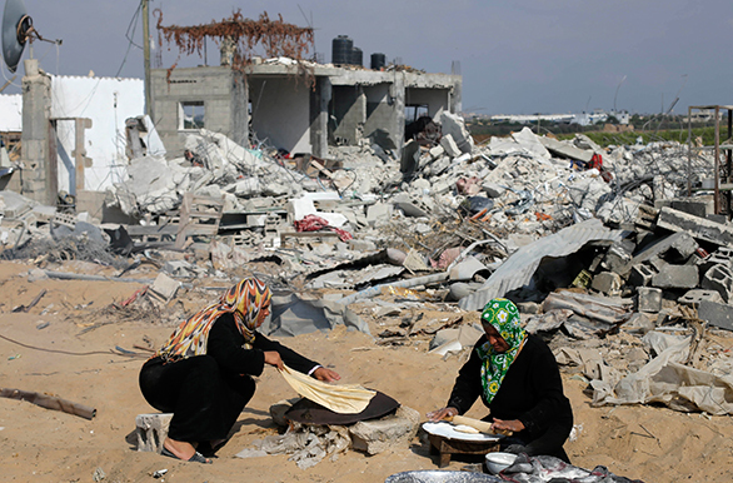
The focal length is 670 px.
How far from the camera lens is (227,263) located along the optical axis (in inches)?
440

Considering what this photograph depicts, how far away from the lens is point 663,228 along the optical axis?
340 inches

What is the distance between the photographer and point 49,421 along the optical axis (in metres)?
5.07

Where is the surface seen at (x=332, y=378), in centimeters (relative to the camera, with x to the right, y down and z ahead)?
(-23, 91, 442)

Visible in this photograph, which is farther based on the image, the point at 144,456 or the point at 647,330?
the point at 647,330

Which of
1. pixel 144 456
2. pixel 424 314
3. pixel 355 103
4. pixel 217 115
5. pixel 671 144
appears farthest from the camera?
pixel 355 103

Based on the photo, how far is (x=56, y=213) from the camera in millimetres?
13756

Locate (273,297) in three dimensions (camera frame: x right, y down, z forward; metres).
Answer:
(-1.11, 0.66, 7.94)

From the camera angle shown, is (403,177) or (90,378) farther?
(403,177)

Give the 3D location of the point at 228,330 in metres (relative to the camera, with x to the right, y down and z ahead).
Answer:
(-0.84, 0.54, 4.06)

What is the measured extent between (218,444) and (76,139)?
14.1 m

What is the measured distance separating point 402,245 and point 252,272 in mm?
2909

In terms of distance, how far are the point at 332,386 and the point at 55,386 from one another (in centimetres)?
307

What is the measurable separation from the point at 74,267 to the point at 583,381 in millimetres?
8360

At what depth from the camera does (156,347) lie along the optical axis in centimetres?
721

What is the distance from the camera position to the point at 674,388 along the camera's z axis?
4.93 meters

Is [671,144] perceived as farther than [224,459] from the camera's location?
Yes

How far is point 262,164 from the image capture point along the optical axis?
710 inches

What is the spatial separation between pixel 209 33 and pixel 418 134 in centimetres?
879

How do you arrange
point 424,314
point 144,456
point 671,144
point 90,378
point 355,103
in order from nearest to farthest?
point 144,456
point 90,378
point 424,314
point 671,144
point 355,103

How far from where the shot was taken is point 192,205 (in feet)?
43.0

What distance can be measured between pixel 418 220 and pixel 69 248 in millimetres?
6981

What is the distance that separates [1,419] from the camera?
16.4 ft
